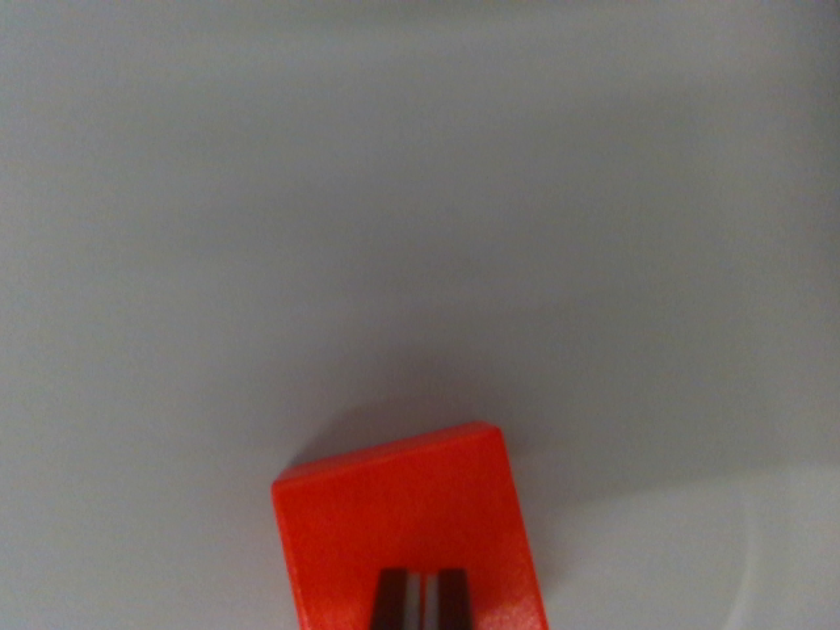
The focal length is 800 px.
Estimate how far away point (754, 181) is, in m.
0.177
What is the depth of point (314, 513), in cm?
14.5
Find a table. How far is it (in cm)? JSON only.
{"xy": [420, 197], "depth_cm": 17.0}
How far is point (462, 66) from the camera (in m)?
0.172
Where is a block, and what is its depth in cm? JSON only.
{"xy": [407, 532], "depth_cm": 14.6}
